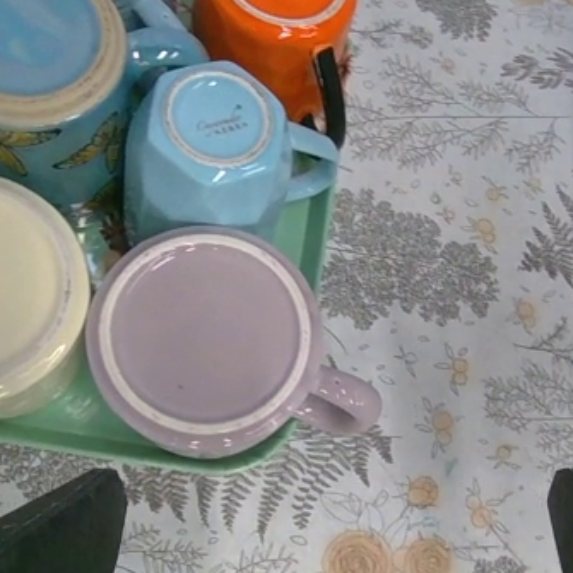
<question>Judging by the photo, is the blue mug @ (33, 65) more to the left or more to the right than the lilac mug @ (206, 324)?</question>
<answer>Left</answer>
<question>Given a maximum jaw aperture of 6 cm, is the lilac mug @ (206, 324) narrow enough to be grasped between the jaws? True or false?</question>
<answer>False</answer>
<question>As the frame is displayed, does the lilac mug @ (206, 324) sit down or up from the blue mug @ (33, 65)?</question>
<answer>Down</answer>
